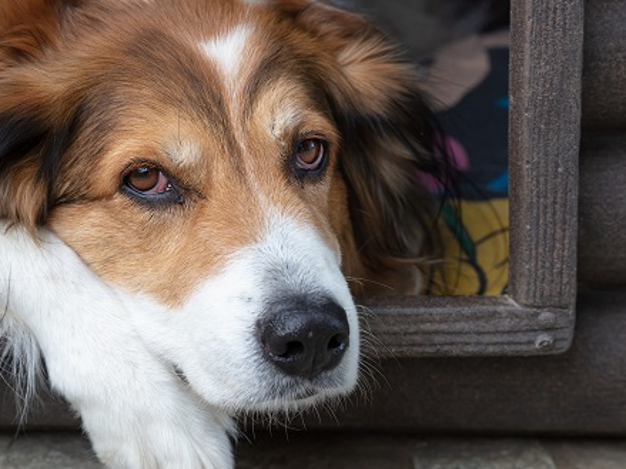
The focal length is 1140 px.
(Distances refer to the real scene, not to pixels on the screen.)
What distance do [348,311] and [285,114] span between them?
0.43m

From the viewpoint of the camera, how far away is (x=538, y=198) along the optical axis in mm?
2249

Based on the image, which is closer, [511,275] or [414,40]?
[511,275]

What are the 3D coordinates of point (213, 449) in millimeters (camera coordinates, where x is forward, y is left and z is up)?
(2018, 177, -381)

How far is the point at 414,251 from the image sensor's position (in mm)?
2765

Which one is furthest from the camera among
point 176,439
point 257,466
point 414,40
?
point 414,40

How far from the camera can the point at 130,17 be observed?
7.48 ft

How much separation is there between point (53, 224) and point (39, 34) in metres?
0.40

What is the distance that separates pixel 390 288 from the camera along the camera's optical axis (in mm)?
2685

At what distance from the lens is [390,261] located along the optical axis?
2.70 m

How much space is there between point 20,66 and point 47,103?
0.11 meters

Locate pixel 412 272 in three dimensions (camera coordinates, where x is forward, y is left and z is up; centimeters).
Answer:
(274, -24, -9)

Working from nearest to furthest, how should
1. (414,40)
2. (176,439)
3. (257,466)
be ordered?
(176,439) < (257,466) < (414,40)

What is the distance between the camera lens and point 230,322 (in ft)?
6.39

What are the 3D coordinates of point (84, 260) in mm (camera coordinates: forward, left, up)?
(2188, 441, -50)

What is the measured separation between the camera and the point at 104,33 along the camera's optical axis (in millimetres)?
2263

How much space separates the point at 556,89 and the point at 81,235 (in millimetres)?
958

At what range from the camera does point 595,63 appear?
232cm

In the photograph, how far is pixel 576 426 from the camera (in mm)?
2511

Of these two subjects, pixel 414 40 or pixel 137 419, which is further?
pixel 414 40

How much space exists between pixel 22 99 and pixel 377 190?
2.79ft

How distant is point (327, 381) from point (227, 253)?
11.2 inches

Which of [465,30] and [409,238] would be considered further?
[465,30]
